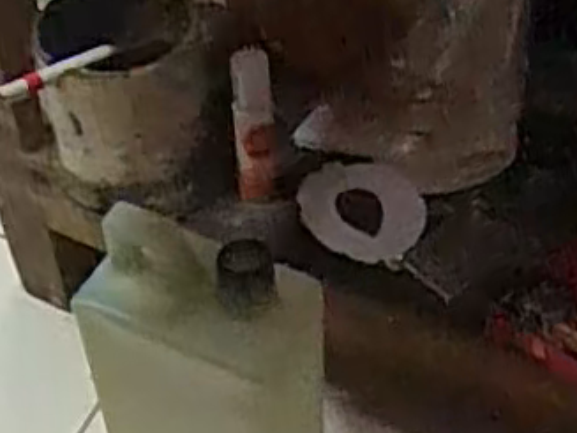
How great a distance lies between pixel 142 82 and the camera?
0.512 m

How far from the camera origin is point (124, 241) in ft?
1.470

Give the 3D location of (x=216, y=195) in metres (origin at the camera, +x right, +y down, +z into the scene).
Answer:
(-0.040, -0.011, 0.584)

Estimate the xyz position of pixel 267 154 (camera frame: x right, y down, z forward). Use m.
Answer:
(-0.011, -0.032, 0.569)

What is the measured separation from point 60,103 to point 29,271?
0.693 feet

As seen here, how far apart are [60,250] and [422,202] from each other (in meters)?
0.220

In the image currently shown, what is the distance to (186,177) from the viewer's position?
57.0 centimetres

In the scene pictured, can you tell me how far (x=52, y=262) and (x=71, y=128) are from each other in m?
0.156

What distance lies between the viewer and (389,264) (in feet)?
1.754

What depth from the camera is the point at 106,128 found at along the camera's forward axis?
527 mm

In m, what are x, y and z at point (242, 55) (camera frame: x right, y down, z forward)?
(-0.022, -0.077, 0.522)

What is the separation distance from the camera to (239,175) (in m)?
0.569

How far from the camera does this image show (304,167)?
0.595 meters

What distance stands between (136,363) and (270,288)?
0.071m

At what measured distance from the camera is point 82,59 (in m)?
0.525

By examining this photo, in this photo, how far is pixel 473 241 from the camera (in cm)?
56.3
